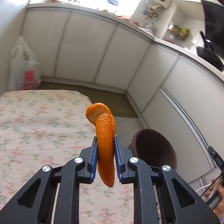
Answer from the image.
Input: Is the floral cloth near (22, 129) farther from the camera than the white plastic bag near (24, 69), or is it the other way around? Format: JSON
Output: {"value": "white plastic bag"}
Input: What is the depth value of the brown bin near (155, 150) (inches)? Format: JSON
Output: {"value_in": 20.8}
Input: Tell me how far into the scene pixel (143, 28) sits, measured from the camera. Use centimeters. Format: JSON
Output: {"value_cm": 95.1}
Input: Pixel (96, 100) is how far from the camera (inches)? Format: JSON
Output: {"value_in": 38.8}
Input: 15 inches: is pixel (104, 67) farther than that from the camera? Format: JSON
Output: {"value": true}
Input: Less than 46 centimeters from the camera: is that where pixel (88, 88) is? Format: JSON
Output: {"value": false}
